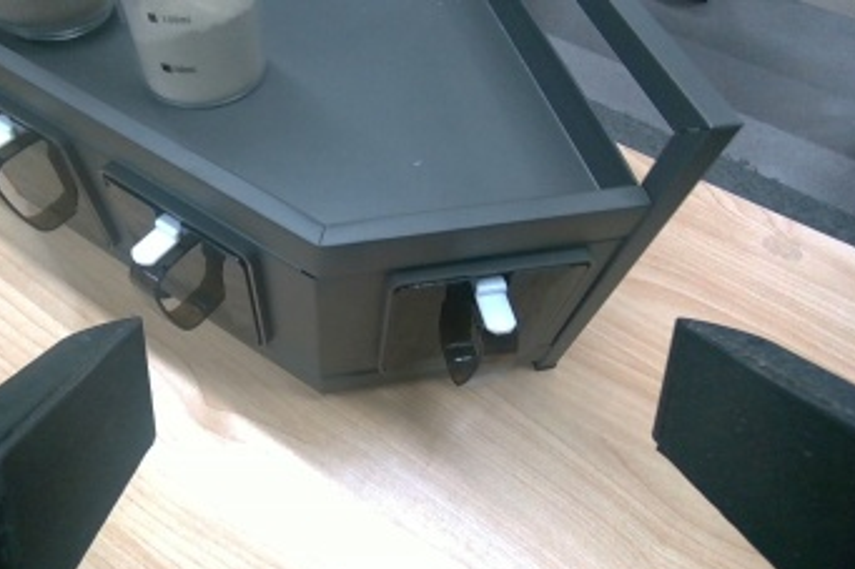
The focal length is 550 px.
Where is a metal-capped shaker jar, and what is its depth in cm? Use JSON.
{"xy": [194, 36], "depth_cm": 20.8}
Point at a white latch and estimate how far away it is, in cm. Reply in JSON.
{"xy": [490, 287], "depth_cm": 20.3}
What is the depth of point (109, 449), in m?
0.079
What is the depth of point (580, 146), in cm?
22.8
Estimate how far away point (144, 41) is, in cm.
21.3
